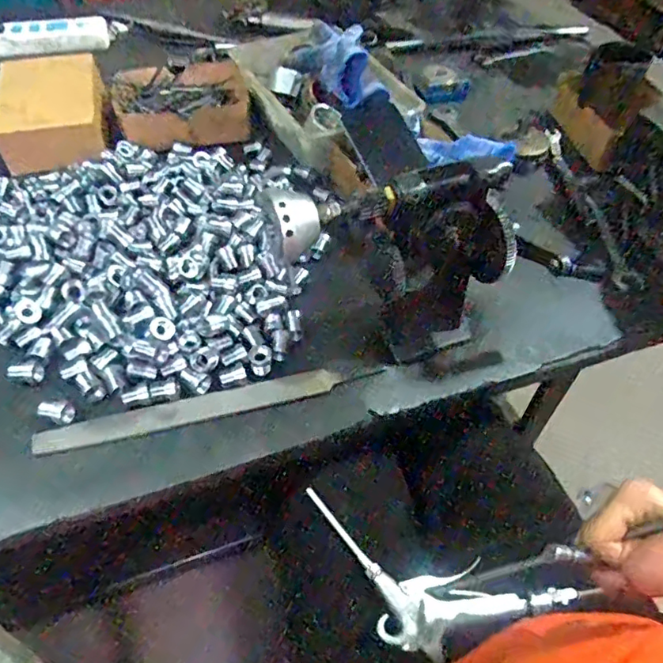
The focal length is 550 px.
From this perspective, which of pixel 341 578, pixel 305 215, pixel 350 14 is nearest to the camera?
pixel 305 215

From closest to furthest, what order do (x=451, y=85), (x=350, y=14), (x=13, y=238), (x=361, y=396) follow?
(x=361, y=396), (x=13, y=238), (x=451, y=85), (x=350, y=14)

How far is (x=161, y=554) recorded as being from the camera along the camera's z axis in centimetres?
42.3

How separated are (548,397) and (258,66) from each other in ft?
1.871

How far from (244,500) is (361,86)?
508mm

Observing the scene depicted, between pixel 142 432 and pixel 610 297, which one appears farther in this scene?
pixel 610 297

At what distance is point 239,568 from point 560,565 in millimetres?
268

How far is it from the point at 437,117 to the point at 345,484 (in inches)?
22.12

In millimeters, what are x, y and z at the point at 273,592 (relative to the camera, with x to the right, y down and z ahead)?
(-47, 209, 430)

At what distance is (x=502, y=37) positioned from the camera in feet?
3.145

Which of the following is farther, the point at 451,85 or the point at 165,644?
the point at 451,85

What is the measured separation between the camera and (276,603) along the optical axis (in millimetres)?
427

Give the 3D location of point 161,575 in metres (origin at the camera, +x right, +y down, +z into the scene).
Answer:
(-0.132, 0.189, 0.416)

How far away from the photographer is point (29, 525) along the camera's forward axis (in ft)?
1.343

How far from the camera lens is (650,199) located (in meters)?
0.602

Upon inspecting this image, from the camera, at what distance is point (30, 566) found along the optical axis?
0.396 m

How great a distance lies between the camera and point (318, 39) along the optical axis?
0.760 metres

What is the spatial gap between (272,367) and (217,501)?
0.127 meters

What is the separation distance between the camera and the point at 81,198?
60.8 centimetres

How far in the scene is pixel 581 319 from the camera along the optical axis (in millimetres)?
625

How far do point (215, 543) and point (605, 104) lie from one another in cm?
75.5

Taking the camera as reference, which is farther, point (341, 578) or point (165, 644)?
point (341, 578)

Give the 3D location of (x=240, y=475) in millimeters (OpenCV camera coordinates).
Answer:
(-78, 124, 463)
